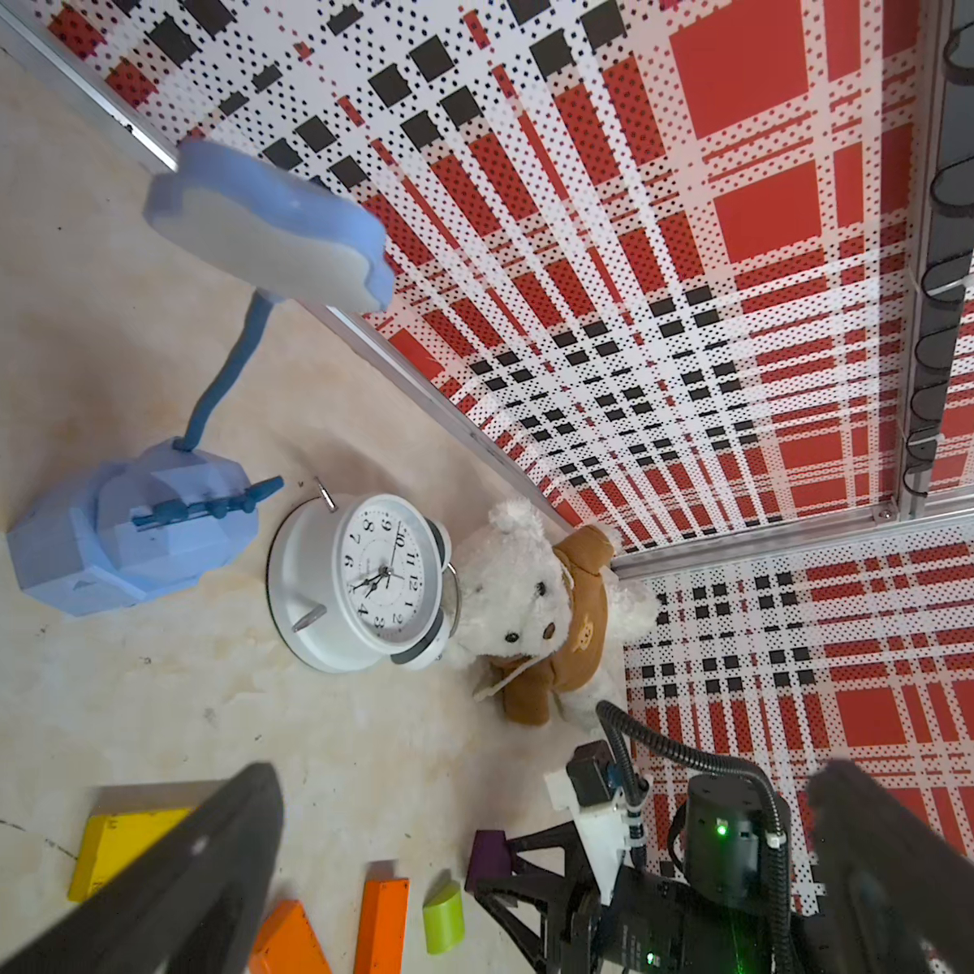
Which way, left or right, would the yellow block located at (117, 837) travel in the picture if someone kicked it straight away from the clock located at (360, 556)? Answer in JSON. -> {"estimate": "left"}
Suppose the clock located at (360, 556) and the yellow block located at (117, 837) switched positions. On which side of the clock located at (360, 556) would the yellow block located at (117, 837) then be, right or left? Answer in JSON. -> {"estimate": "right"}
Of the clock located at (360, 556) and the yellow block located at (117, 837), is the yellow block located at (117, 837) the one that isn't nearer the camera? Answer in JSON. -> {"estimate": "no"}
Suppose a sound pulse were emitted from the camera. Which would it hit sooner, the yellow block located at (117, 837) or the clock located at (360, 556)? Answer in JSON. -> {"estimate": "the yellow block"}
